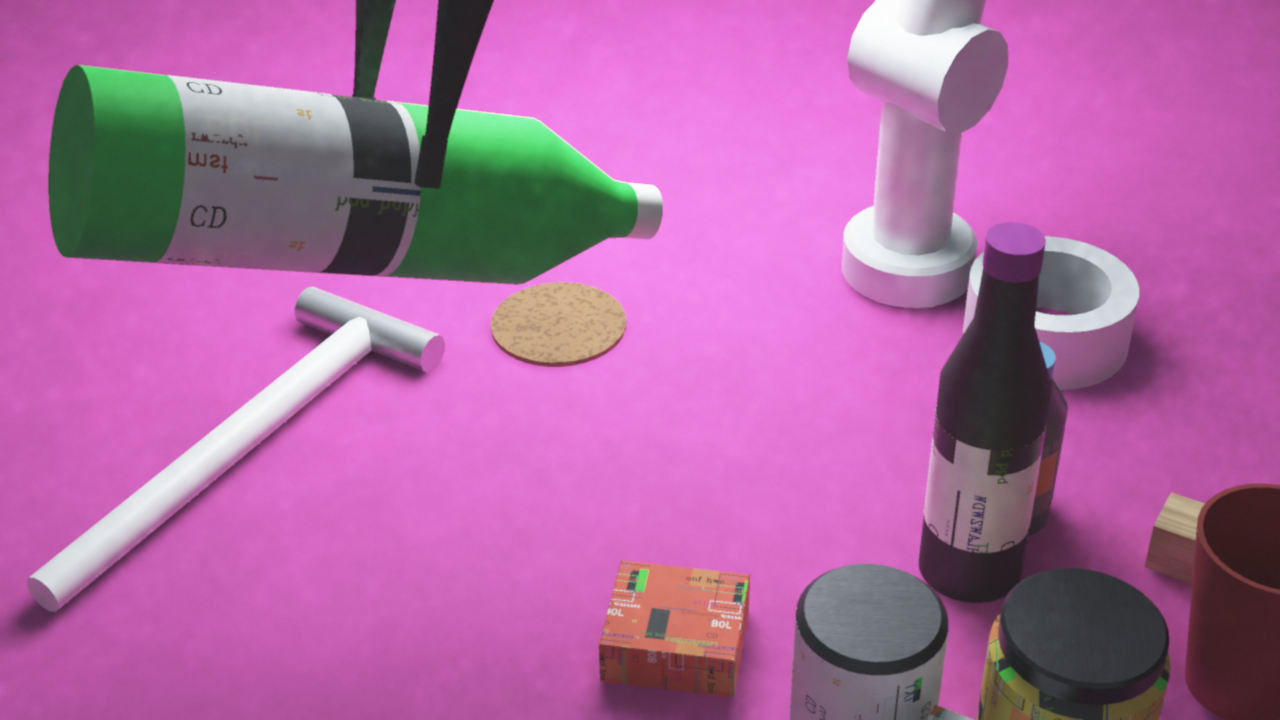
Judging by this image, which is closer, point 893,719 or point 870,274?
point 893,719

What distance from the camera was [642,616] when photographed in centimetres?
95.9

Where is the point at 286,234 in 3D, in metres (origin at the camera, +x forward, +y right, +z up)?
(0.820, -0.166, 0.059)

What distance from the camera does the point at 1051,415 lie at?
0.999 metres

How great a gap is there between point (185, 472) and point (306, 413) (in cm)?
10.6

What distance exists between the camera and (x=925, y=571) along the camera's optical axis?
101.6 centimetres

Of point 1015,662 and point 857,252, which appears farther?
point 857,252

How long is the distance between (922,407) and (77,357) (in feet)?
1.886

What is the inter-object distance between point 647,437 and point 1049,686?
0.368 metres

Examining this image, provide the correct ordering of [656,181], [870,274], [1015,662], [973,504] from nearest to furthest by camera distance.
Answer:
[1015,662] → [973,504] → [870,274] → [656,181]

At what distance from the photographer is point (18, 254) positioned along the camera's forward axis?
1.303m

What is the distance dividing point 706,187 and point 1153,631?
0.616 m

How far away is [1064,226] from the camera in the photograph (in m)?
1.314

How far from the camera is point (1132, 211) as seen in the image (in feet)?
4.361

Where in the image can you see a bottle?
(989,430)

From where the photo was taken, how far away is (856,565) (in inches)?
34.42

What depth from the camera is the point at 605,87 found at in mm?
1494

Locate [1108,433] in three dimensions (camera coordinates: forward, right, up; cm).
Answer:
(112.3, 30.1, -4.7)
